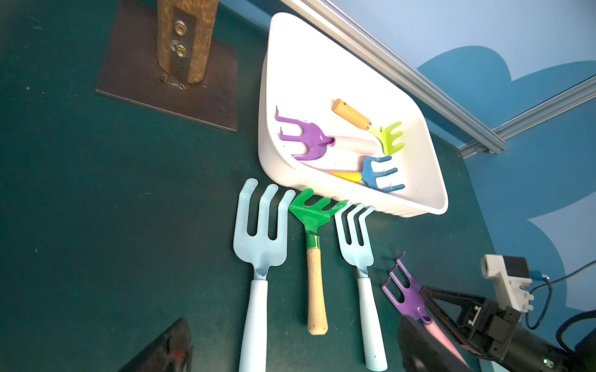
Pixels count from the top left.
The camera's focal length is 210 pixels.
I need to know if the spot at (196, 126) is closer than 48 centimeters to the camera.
Yes
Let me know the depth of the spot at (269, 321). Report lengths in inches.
8.7 inches
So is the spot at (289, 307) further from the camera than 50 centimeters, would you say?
No
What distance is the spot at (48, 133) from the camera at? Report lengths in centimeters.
18.0 centimeters
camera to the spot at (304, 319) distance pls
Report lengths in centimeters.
24.0 centimeters
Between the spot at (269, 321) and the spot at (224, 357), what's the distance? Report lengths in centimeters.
5.0 centimeters
